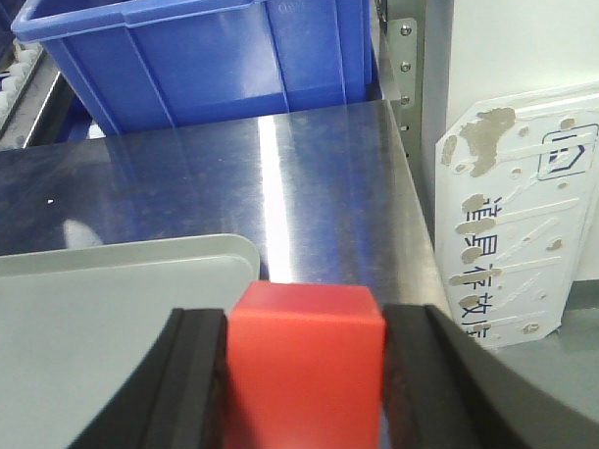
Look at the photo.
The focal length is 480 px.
Depth reading at the spot at 43,124 (mm)? Roughly is fine.
roughly 614 mm
I'd like the distance from the camera to the spot at 77,340. Measure in mm. Roughly is fine.
roughly 348 mm
What's the z-distance of the spot at 141,169 from the camera (mm)? Roughly is fine.
roughly 491 mm
depth check: the spot at 101,234 beyond the spot at 574,390? True or false?
false
Depth to the spot at 68,154, please. Measure in mm. Roughly is fine.
roughly 535 mm
What's the z-distance of the spot at 44,130 from the camera (mm)? Roughly is fine.
roughly 613 mm
